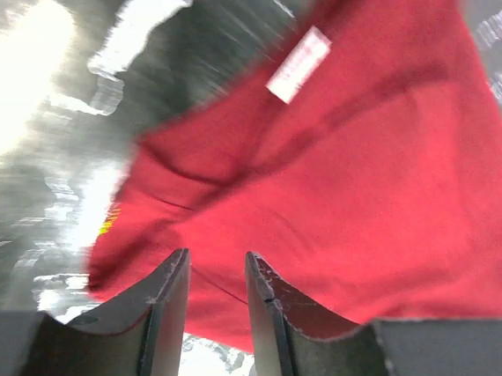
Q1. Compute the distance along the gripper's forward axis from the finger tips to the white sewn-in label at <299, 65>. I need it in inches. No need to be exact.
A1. About 3in.

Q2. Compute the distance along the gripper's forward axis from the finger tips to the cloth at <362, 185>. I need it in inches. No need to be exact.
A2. About 3in.

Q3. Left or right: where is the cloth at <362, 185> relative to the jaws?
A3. Right.

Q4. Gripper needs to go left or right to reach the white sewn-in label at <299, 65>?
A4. Right.

